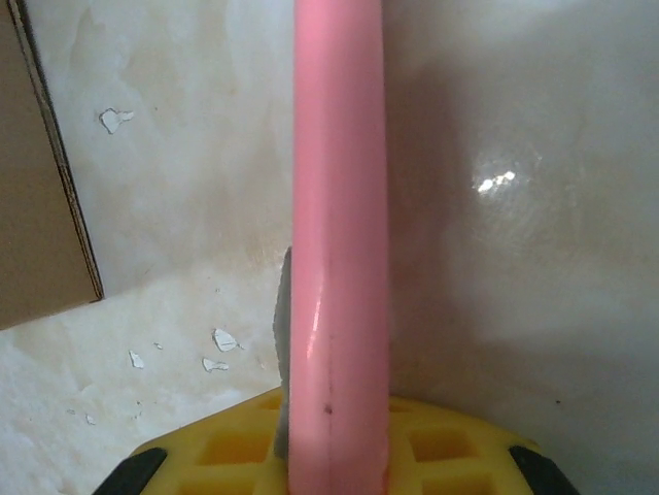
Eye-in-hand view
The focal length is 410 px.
Looking at the spot at pixel (161, 193) and the spot at pixel (456, 422), the one further back is the spot at pixel (161, 193).
Out of the spot at pixel (521, 350) and the spot at pixel (243, 329), closest to the camera is the spot at pixel (521, 350).
The distance between the lens and the spot at pixel (229, 242) is 10.2 centimeters.
The range from the camera to the spot at pixel (497, 231) is 6.8 centimeters.
The scene depth at the spot at pixel (53, 438) is 19.4 centimeters.
